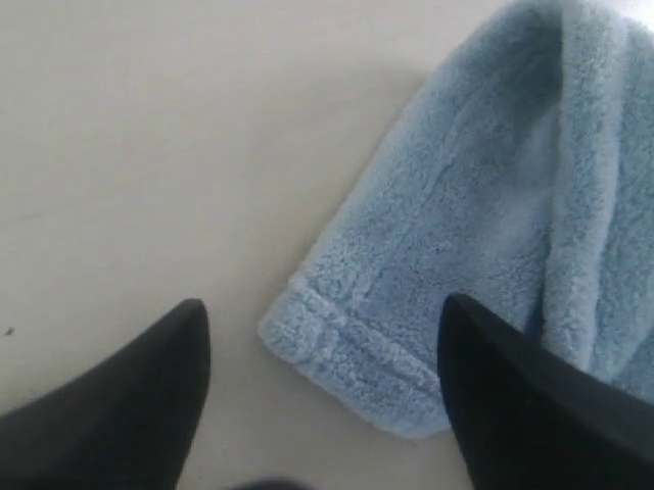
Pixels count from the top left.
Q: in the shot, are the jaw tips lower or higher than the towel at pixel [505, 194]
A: In the shot, the jaw tips appear lower than the towel at pixel [505, 194].
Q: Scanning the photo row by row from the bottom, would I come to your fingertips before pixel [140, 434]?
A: No.
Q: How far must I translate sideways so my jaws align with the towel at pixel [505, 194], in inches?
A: Relative to the jaws, the side-to-side position of the towel at pixel [505, 194] is 2.4in to the right.
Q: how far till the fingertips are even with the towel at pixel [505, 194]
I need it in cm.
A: The fingertips would draw level with the towel at pixel [505, 194] after a forward move of 6.8cm.
